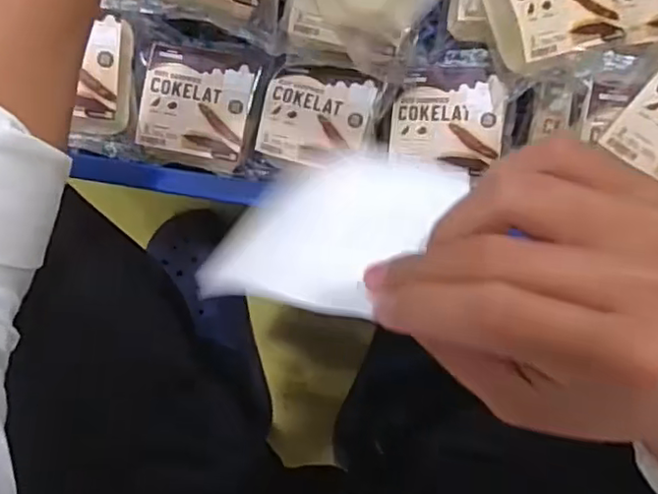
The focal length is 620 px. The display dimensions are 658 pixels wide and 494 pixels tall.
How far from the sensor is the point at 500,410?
22.1 cm

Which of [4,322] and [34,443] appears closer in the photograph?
[4,322]

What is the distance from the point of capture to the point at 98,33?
1.585 feet

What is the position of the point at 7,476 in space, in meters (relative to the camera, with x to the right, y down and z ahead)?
(-0.123, 0.088, 0.226)

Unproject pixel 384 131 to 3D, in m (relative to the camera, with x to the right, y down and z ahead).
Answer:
(0.046, -0.099, 0.547)

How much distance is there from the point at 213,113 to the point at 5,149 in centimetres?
30.0

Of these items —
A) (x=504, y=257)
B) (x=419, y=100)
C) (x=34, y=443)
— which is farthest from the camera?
(x=419, y=100)

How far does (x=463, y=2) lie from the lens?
52.6 cm

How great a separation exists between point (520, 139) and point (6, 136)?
432 mm

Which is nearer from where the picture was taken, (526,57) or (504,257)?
(504,257)

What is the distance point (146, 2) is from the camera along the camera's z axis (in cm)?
51.3

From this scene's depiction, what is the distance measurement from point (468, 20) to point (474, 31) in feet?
0.036

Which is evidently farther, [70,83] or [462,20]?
[462,20]

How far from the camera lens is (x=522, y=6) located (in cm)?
47.9

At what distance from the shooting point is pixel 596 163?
7.81 inches

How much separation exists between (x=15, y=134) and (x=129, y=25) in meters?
0.315

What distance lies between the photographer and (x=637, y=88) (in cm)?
44.0

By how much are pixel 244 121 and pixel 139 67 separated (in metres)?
0.100

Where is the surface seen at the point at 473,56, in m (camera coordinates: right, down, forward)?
(0.122, -0.162, 0.551)

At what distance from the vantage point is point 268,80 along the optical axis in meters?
0.542

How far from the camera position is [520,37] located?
481mm

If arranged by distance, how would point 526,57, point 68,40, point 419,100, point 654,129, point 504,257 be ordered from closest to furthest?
point 504,257 → point 68,40 → point 654,129 → point 526,57 → point 419,100

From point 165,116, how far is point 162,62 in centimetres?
4.7
